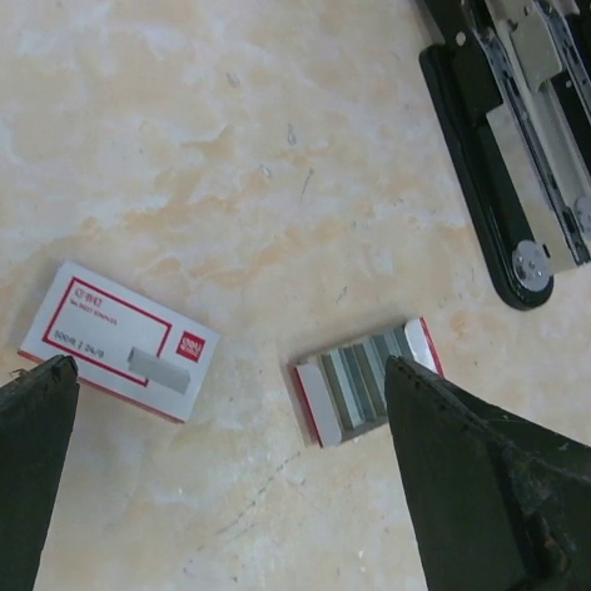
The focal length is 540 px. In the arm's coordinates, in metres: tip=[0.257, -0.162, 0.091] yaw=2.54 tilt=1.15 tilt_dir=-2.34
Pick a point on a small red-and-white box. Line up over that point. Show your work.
Small red-and-white box: pixel (138, 347)
Where the gripper would land: (171, 390)
Error right in the picture: about -0.014 m
Error up in the picture: about 0.015 m
Picture right, in the arm's axes = (cos(yaw), sin(yaw)) = (cos(2.54), sin(2.54)) = (-0.824, 0.566)
Picture up, in the arm's axes = (-sin(yaw), cos(yaw)) = (-0.566, -0.824)
Move = error right * picture right + error up * picture up = -0.014 * (-0.824, 0.566) + 0.015 * (-0.566, -0.824) = (0.003, -0.020) m
Goal = tip + move = (0.257, -0.162) + (0.003, -0.020) = (0.260, -0.182) m
Length of the move = sqrt(0.003^2 + (-0.020)^2) = 0.02022 m
Lined up to begin with (within 0.02 m)? 0.02022 >= 0.02, so no
